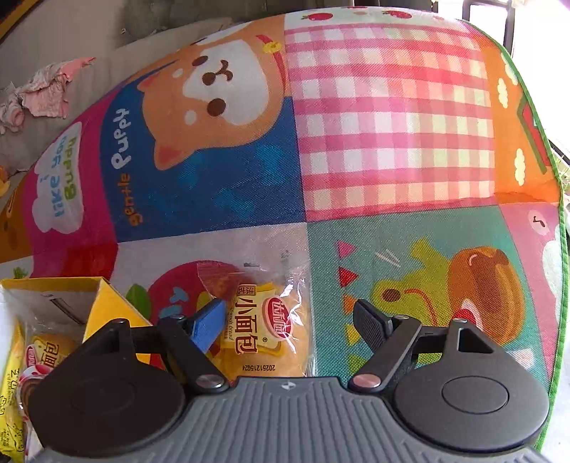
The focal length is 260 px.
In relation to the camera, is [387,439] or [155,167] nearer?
[387,439]

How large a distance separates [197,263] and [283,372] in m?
0.12

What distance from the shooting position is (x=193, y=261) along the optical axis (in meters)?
0.22

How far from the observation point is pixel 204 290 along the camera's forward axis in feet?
0.67

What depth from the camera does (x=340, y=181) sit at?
0.21m

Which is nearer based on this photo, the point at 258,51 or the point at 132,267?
the point at 258,51

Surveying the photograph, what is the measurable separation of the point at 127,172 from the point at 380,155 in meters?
0.23

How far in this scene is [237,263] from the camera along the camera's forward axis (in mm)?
216

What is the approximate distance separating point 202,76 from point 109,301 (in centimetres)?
19.6

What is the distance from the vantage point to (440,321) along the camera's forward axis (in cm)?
16.8

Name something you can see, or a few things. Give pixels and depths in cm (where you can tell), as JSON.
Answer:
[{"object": "clear wrapper", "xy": [265, 327]}, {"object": "play mat", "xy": [392, 118], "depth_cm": 19.3}, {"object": "box", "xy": [106, 303], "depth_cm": 13.3}]

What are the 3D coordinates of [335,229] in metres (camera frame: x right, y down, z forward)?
(0.038, -0.008, 0.221)

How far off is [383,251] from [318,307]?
69 millimetres

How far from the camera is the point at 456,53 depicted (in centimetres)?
16.7

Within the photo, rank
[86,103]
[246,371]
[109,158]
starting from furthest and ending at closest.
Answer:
[86,103]
[109,158]
[246,371]

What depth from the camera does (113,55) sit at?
59.5cm

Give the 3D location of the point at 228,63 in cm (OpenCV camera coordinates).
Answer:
(-5.4, -15.4, 19.2)

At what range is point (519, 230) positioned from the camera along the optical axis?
0.638 feet
